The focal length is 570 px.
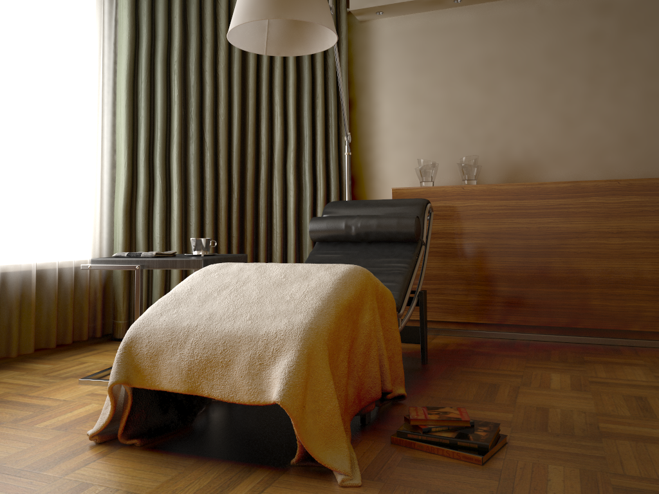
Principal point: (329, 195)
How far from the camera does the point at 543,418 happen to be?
1883 millimetres

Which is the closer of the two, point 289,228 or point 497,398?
point 497,398

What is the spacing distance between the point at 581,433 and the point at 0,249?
2531mm

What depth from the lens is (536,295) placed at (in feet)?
10.6

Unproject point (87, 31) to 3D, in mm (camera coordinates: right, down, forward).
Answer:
(-1377, -935, 3238)

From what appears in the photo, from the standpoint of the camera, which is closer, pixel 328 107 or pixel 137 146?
pixel 137 146

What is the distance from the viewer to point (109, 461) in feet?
5.10

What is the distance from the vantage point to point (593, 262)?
10.2 feet

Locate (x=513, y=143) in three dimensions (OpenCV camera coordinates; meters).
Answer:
(1.21, -0.35, 3.73)

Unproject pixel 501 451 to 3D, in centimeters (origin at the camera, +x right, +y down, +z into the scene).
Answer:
(48, 72, 160)

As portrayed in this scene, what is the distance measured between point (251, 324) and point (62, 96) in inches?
84.1

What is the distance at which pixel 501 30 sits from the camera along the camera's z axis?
380 cm

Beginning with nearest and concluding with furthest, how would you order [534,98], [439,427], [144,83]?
[439,427]
[144,83]
[534,98]

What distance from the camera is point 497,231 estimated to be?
131 inches

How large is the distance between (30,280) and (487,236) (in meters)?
2.47

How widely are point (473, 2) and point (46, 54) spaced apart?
267cm

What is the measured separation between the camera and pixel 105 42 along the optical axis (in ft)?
11.0

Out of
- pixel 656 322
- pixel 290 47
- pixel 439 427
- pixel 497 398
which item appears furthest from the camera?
pixel 656 322

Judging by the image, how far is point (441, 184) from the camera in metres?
3.89

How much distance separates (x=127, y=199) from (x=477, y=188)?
2.06 metres

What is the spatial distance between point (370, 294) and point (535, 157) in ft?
7.30

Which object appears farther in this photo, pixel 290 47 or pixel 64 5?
pixel 64 5

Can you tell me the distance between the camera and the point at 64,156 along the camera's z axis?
3.08 meters
